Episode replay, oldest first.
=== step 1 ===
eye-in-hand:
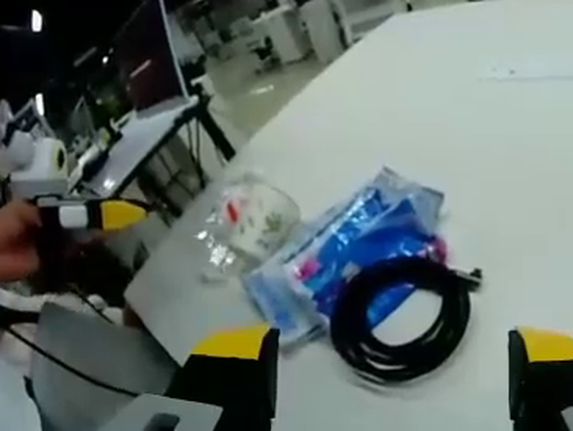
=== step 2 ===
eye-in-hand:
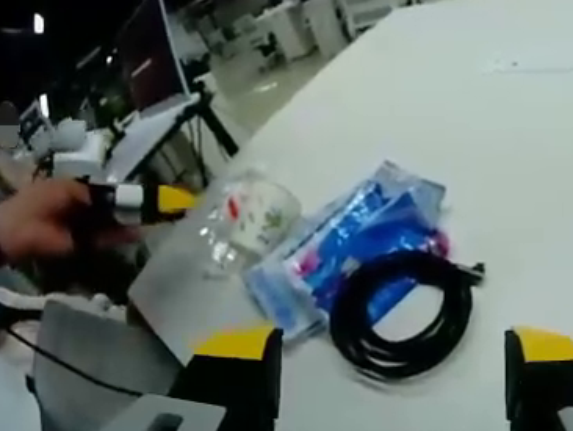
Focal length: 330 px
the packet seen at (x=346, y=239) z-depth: 30.0 cm
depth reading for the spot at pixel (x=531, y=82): 35.1 cm
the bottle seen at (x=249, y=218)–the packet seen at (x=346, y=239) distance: 12.5 cm
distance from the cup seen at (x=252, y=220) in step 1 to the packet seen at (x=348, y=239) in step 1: 11.9 cm
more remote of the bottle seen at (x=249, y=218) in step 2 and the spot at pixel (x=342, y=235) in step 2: The bottle seen at (x=249, y=218) in step 2
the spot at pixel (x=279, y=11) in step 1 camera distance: 349.8 cm
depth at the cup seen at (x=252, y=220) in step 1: 37.9 cm
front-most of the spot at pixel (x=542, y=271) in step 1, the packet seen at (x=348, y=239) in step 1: The spot at pixel (x=542, y=271) in step 1
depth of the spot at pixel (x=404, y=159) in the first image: 40.2 cm
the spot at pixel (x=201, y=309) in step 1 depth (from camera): 41.0 cm
